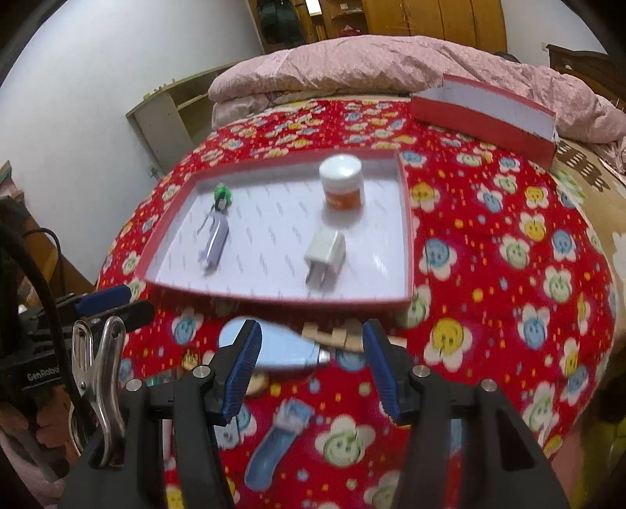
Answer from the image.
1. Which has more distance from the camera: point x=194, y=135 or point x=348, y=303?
point x=194, y=135
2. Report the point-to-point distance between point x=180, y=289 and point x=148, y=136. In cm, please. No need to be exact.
~157 centimeters
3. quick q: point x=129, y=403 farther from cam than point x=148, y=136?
no
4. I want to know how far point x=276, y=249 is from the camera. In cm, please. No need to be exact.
~23 centimeters
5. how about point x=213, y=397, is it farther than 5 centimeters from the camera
yes
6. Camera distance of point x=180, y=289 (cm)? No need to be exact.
~20 centimeters
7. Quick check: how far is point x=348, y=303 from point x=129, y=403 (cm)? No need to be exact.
~14 centimeters
